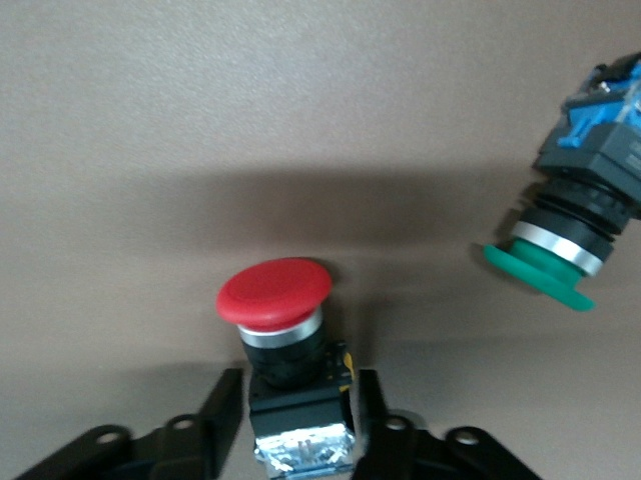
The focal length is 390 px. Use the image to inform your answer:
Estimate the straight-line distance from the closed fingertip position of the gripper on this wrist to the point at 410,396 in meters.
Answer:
0.049

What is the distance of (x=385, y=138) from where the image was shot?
0.138 metres

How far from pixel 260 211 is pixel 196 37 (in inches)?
2.40

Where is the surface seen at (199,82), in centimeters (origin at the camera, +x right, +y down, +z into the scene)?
(-4.1, -5.4, 12.9)

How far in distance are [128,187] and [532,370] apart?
0.591ft

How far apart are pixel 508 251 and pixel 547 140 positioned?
0.043m

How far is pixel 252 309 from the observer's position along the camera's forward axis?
12.1 centimetres

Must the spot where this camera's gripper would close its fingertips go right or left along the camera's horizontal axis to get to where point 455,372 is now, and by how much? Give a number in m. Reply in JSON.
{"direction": "right", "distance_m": 0.067}

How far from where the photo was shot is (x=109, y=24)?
12.3 cm

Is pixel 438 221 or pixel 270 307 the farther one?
pixel 438 221

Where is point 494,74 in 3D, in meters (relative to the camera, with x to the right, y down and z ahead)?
(0.059, -0.059, 0.133)

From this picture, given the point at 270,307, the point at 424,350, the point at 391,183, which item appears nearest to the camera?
the point at 270,307

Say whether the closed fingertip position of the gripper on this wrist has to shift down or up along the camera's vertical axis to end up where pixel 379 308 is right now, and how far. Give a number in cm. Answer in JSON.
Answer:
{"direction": "up", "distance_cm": 3.6}

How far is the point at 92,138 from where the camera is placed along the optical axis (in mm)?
133

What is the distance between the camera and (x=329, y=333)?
0.159m

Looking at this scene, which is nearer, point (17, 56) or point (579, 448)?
point (17, 56)

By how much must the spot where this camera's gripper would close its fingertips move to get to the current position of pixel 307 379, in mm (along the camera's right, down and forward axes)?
(5, -15, -29)

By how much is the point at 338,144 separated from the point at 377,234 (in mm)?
37

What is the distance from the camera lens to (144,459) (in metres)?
0.106

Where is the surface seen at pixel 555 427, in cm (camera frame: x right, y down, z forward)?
(10.7, 8.5, 17.8)

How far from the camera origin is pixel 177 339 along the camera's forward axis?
0.156 m

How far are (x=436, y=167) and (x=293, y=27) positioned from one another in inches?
2.68

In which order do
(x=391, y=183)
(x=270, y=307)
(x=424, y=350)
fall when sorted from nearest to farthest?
(x=270, y=307), (x=391, y=183), (x=424, y=350)

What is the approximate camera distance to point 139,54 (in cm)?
12.6

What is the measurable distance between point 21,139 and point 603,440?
0.272 m

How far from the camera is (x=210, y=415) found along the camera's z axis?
0.124m

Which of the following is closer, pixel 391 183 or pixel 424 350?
pixel 391 183
